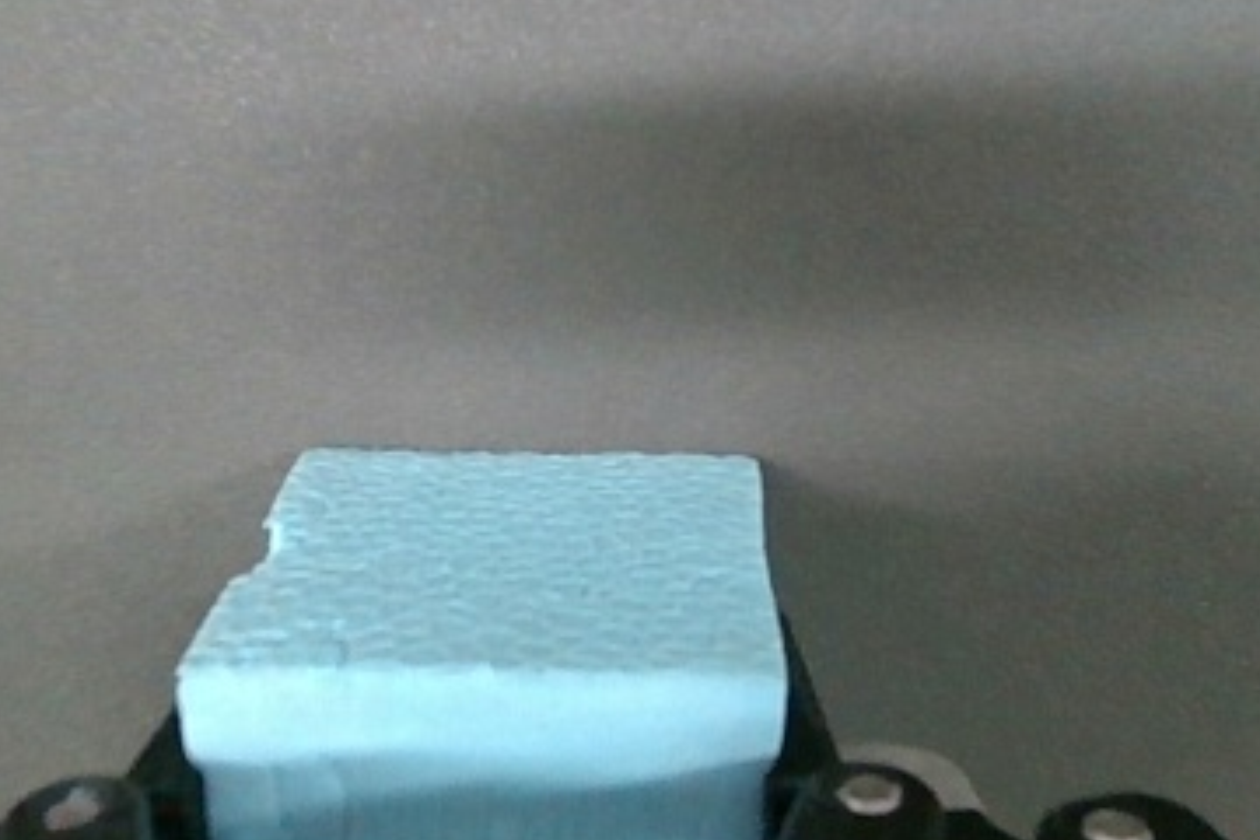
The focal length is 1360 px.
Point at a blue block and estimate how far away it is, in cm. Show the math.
Location: (484, 712)
Edge pixels: (190, 752), (775, 752)
Size in pixels = 775 - 190 = 585 px
Real size: about 5.3 cm
Distance = focal length * real size / size in pixels = 1360 * 5.3 / 585 = 12.3 cm
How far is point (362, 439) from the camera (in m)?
0.170
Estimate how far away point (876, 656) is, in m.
0.172
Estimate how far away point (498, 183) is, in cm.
16.4
